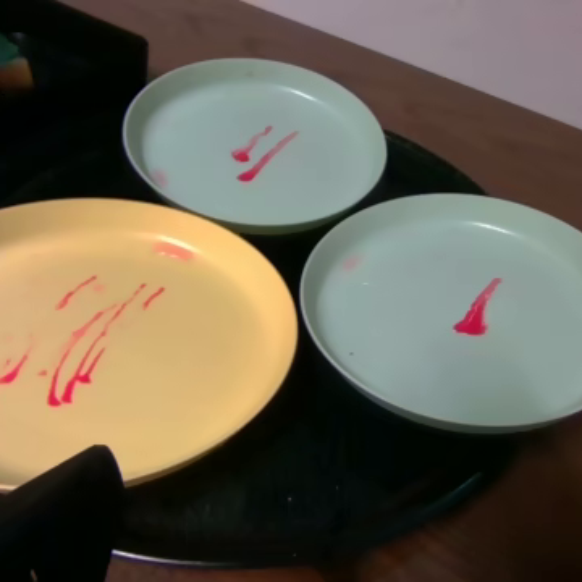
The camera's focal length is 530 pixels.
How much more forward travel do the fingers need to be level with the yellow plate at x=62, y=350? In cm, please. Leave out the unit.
14.3
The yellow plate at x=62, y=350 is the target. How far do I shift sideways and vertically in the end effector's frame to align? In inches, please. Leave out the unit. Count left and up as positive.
5.7, -2.3
